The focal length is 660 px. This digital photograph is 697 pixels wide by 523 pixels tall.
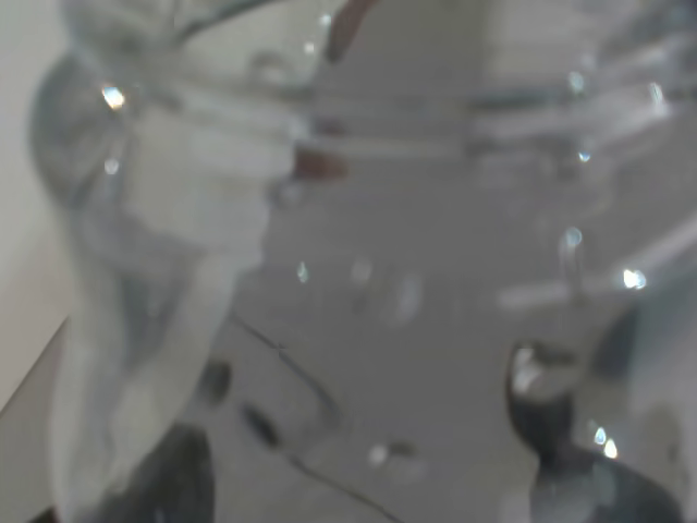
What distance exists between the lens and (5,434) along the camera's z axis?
0.392 m

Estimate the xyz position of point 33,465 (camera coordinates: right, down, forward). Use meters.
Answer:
(-0.184, 0.118, 0.389)

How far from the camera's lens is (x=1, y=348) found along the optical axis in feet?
1.220

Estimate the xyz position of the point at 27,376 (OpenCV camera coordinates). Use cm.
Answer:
(-19.6, 6.9, 40.7)

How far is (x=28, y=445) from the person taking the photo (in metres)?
0.392

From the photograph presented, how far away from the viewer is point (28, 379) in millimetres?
406

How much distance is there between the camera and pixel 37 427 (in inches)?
15.63

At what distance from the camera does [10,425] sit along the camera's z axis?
39.4 centimetres

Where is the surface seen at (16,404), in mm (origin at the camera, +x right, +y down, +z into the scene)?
(-199, 84, 399)

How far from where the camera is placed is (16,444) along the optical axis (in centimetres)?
39.1

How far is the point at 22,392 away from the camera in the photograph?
403 millimetres

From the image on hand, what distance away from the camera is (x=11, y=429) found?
0.393 meters
